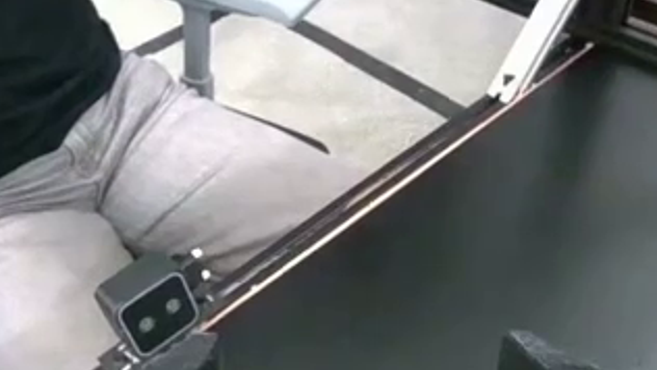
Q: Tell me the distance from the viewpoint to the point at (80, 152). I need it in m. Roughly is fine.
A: 0.73
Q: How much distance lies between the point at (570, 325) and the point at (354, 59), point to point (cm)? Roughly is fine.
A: 186
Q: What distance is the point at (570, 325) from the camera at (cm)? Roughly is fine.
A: 38
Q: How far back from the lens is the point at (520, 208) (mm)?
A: 453
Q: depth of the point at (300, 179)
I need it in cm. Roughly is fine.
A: 77
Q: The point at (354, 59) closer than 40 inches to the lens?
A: no
